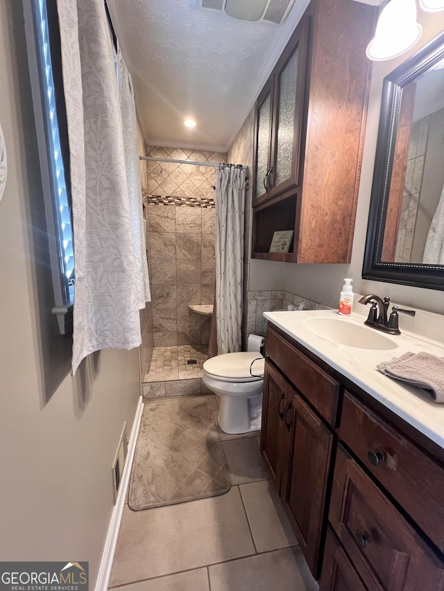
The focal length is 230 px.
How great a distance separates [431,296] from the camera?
2.83ft

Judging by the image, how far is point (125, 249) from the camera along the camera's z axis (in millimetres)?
657

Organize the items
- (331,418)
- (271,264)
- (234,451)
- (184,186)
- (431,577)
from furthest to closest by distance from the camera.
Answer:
1. (184,186)
2. (271,264)
3. (234,451)
4. (331,418)
5. (431,577)

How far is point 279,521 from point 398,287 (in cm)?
122

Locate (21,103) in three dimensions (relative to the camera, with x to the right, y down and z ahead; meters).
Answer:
(-0.39, -0.37, 0.45)

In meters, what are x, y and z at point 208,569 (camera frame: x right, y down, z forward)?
(-0.05, 1.11, 0.92)

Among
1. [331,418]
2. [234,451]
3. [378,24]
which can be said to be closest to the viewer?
[331,418]

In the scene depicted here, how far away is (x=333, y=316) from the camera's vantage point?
111 centimetres

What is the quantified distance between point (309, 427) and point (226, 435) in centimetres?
100

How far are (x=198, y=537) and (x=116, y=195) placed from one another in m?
1.44

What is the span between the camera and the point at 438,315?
82 cm

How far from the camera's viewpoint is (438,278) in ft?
2.67

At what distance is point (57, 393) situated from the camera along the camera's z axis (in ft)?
1.91

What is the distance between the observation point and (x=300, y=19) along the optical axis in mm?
1090

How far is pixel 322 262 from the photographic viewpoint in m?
1.20

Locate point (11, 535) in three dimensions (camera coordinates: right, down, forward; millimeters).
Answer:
(-386, 440, 421)

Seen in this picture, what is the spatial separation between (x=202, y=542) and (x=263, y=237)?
1786mm

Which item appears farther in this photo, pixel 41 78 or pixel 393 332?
pixel 393 332

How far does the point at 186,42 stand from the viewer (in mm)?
1270

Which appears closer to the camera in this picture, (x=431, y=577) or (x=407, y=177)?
(x=431, y=577)

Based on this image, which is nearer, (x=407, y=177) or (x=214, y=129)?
(x=407, y=177)

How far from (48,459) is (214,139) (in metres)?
2.71

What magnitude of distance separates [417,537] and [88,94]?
122 cm
